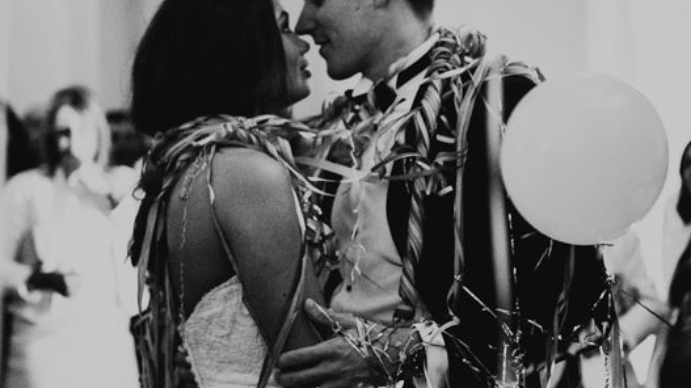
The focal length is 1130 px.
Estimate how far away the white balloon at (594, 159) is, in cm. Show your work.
Edge pixels: (583, 74), (583, 246)
Real size ≈ 24.0 cm
Size in the image = 246 - 74 = 172 px
Depth = focal length × real size / size in the image = 1130 × 24.0 / 172 = 157.7 cm
